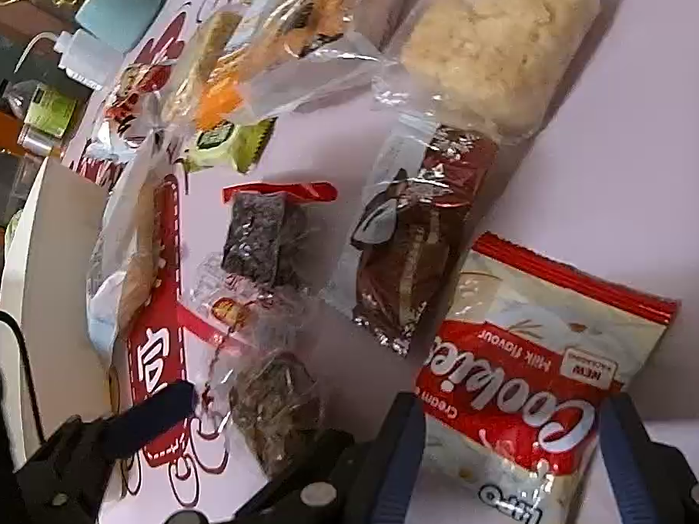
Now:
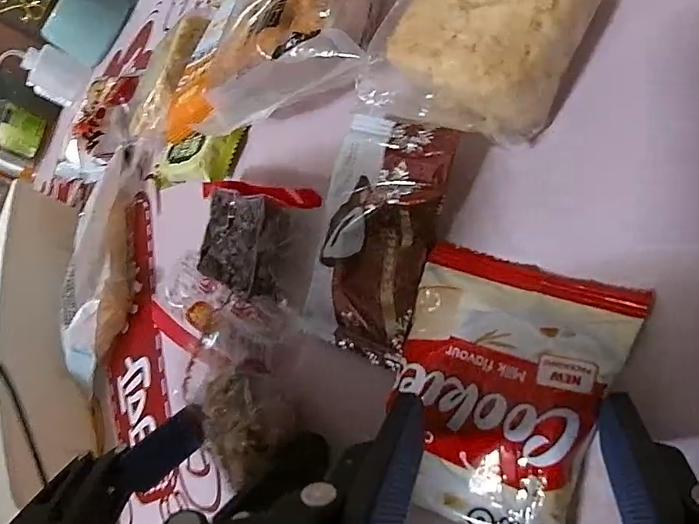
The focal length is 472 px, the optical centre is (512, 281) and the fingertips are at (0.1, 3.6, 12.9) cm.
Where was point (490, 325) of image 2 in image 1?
[523, 315]
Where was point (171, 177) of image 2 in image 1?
[199, 161]
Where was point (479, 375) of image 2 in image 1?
[507, 360]
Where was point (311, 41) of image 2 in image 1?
[335, 43]
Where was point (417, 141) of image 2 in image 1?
[457, 148]
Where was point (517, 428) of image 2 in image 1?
[536, 413]
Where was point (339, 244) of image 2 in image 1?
[370, 230]
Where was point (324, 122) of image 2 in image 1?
[346, 117]
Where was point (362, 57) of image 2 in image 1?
[380, 60]
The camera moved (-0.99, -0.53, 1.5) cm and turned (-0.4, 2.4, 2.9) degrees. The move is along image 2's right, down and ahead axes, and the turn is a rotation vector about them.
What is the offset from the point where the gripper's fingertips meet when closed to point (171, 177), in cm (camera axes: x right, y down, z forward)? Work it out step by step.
In image 1: (199, 161)
Lens distortion: too large to triangulate
Estimated depth ≈ 21.1 cm
Right of the camera ≈ -19.3 cm
Down from the camera ≈ -5.9 cm
From the fingertips = (right, down, depth) − fingertips = (-19.3, -5.9, 21.1) − (0.1, 3.6, 12.9) = (-19.4, -9.5, 8.2) cm
Would the fingertips close on that exact spot? no
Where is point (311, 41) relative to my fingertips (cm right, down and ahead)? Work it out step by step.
In image 1: (335, 43)
Lens distortion: too large to triangulate
Estimated depth ≈ 14.9 cm
Right of the camera ≈ -7.5 cm
Down from the camera ≈ -9.0 cm
From the fingertips = (right, down, depth) − fingertips = (-7.5, -9.0, 14.9) − (0.1, 3.6, 12.9) = (-7.6, -12.6, 2.0) cm
Would the fingertips close on that exact spot? no
